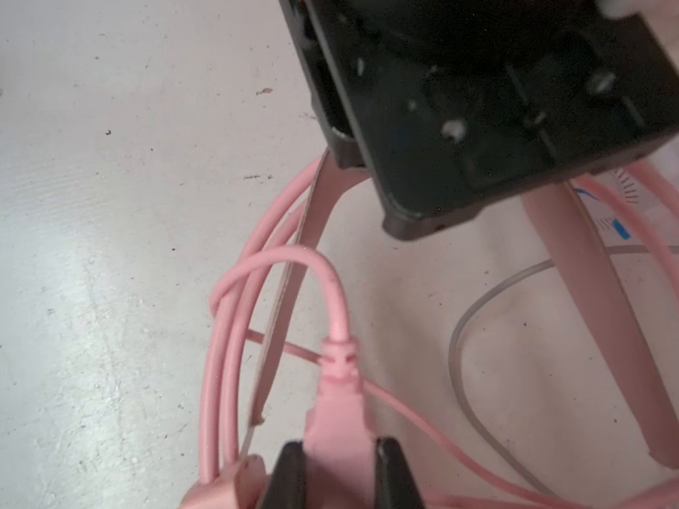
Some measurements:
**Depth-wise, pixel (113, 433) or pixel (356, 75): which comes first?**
pixel (356, 75)

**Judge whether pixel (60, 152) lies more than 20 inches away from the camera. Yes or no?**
no

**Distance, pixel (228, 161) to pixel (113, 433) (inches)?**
6.1 inches

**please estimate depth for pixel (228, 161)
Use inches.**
11.2 inches

